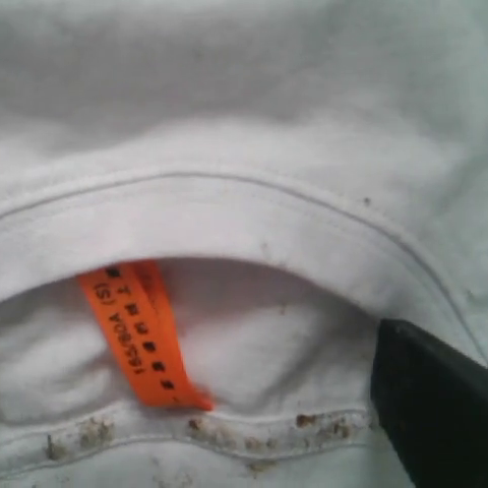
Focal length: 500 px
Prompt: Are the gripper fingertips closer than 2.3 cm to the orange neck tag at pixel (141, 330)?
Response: yes

